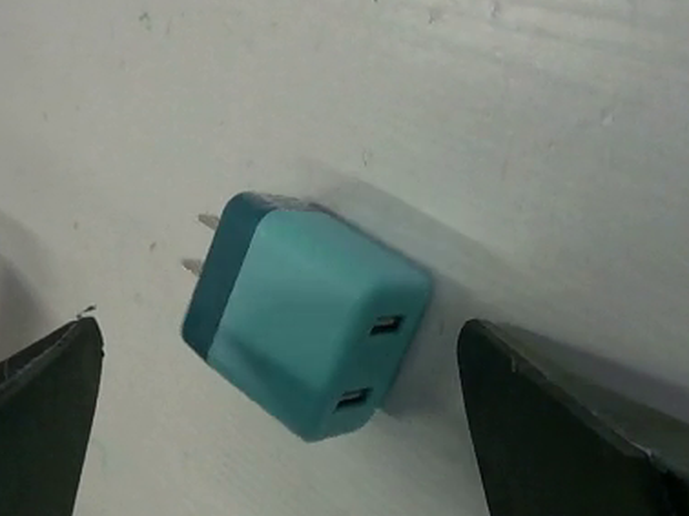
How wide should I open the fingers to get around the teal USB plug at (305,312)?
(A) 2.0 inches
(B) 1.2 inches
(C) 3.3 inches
(A)
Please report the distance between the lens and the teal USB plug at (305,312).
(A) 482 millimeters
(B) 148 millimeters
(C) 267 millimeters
(B)
